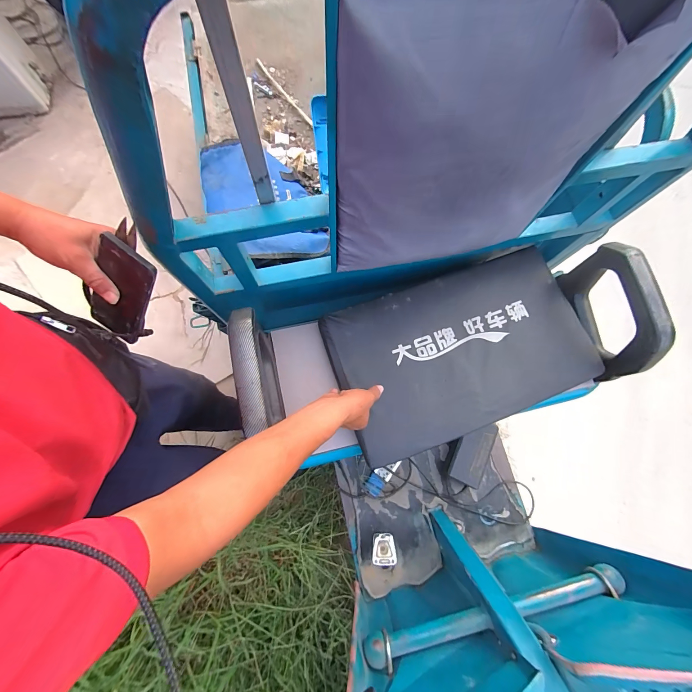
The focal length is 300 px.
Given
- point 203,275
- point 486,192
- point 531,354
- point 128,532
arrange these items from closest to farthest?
point 128,532 → point 486,192 → point 203,275 → point 531,354

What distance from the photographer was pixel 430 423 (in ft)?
2.071

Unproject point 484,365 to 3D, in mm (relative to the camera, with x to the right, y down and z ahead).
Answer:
(318, 44, 678)

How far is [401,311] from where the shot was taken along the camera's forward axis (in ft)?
2.277

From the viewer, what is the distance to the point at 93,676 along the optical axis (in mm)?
787

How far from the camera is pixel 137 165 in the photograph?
0.331m

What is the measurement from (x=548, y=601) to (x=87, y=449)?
0.956 meters

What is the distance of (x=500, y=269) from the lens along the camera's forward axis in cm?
74.2

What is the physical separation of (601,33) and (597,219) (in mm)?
519

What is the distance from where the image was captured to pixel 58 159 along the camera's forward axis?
1772 millimetres

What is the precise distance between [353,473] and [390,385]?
49.3cm

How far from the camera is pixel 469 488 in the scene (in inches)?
40.13

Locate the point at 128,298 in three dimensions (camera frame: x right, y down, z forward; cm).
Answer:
(-31.0, -6.8, 42.1)

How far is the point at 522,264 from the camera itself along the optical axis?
0.750 metres

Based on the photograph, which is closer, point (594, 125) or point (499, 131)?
point (499, 131)

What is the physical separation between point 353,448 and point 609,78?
700mm

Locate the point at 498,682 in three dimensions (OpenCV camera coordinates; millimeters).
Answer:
(275, 608, 533)

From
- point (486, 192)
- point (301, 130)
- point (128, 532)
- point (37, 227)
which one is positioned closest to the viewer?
point (128, 532)

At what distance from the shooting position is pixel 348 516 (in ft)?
3.221

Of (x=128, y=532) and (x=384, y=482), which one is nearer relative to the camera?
(x=128, y=532)

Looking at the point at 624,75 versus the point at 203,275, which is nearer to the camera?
the point at 624,75

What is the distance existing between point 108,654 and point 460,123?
149.0 cm

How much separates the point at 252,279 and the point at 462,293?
490 mm
